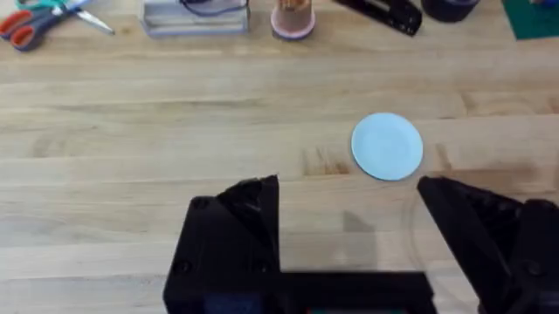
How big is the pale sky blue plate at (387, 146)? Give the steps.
True size ≈ 11.6 cm
Edges: (350, 146), (423, 146)
Size in pixels = 423 − 350 = 73 px
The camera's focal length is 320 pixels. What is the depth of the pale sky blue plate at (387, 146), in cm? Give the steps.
Depth = focal length × true size / size in pixels = 320 × 11.6 / 73 = 50.8 cm
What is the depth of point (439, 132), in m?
0.53
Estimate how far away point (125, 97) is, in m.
0.54
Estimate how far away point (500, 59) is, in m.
0.57
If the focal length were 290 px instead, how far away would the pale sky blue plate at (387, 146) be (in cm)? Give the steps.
Depth = focal length × true size / size in pixels = 290 × 11.6 / 73 = 46.1 cm
